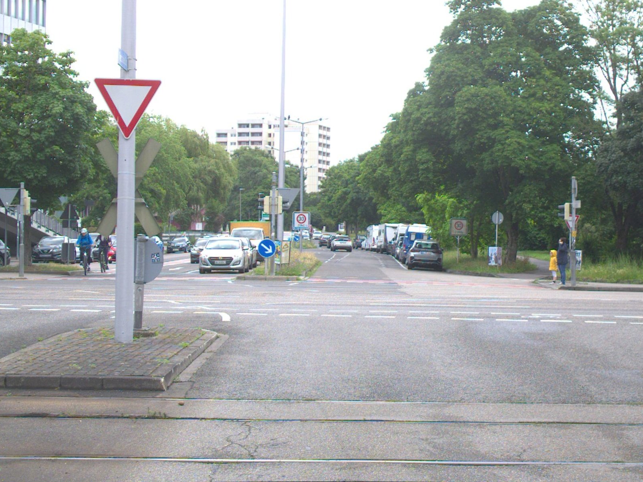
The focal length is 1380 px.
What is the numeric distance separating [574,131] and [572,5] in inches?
347

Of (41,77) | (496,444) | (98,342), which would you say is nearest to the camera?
(496,444)

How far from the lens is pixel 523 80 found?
74.5m

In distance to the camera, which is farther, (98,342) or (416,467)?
(98,342)

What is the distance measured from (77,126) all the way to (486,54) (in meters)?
22.6

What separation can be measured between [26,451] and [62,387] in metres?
3.48

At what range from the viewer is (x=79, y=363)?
14.8 meters

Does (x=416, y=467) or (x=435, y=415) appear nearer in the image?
(x=416, y=467)

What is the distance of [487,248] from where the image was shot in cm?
7938

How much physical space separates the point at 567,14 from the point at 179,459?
59.2 m

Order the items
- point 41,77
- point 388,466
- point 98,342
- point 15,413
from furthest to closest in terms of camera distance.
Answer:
point 41,77, point 98,342, point 15,413, point 388,466

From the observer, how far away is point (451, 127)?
66439 mm

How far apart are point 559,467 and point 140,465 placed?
2894 millimetres

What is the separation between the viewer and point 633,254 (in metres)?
69.0

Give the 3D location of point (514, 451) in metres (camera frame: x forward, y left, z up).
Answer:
(10.07, -1.41, -1.53)

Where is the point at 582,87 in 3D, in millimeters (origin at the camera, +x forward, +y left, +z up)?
(65066, -12348, 7208)

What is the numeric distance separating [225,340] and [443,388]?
4.95 meters

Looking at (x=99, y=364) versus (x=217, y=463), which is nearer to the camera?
(x=217, y=463)

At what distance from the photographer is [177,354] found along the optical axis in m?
15.8

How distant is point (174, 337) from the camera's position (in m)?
18.1

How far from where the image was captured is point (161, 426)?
36.1 ft

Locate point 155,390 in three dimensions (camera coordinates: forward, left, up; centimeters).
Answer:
(1331, 160, -143)

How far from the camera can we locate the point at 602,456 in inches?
396
